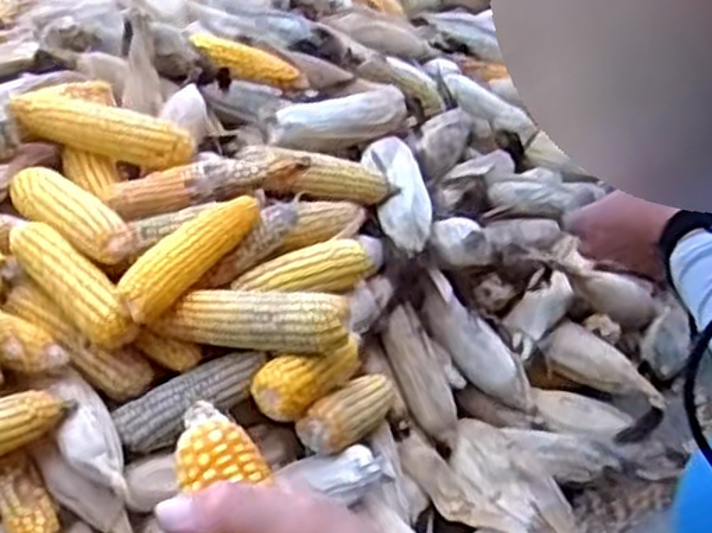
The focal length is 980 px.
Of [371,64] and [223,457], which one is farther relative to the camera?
[371,64]

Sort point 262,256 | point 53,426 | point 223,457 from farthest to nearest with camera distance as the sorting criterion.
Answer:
point 262,256
point 53,426
point 223,457

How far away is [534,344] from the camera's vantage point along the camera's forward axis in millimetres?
1121

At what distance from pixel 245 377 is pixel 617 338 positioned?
0.489 m

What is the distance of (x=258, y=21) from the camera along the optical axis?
1.306 meters

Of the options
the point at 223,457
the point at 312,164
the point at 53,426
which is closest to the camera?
the point at 223,457

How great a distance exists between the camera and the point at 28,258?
902 mm

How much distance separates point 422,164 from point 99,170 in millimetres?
384

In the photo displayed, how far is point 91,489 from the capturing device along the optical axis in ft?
2.847

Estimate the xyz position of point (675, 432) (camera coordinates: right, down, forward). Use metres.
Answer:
(0.345, 0.179, 1.086)

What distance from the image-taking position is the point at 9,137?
988 millimetres

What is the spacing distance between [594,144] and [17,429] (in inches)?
30.85

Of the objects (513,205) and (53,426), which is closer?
(53,426)

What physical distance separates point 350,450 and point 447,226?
30.5cm

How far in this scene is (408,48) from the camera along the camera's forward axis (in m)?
1.493

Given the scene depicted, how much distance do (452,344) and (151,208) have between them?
0.371m

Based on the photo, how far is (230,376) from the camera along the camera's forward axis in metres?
0.913

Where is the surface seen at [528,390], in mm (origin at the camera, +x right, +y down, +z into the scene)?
(193, 138, 1110)

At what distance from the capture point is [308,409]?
89.8 cm

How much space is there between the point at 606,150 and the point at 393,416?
1.444ft

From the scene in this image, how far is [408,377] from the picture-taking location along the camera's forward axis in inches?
42.03

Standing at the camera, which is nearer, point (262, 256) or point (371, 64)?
point (262, 256)

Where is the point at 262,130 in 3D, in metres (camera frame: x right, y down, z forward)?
(-0.111, -0.163, 1.166)
